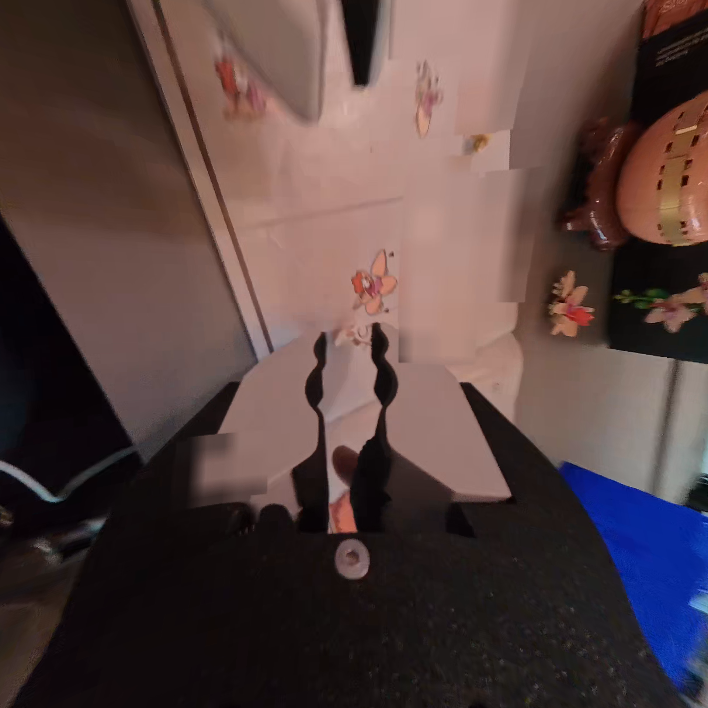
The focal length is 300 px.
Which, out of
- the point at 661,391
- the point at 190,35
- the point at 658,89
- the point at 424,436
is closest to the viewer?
the point at 424,436

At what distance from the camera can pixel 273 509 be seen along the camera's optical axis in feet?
0.195

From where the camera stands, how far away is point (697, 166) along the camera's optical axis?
155mm

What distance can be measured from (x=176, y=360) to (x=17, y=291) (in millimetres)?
87

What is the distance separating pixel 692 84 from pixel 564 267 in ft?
0.438

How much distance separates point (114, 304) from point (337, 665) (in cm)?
12.3

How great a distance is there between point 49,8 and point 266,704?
0.167 metres

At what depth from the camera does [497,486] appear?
0.212ft

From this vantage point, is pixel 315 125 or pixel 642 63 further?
pixel 642 63

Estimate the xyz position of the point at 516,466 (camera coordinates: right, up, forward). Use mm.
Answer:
(38, -26, 69)

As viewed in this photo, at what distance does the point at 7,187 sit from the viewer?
89mm

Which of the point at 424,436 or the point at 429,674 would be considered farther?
the point at 424,436

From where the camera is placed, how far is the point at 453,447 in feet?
0.239

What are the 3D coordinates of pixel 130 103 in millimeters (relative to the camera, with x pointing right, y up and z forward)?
(-73, 82, 97)

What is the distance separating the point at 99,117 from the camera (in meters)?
0.094

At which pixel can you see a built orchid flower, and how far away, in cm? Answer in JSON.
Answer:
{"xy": [569, 304], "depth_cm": 22.7}

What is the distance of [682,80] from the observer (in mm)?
203

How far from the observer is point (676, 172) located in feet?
0.523
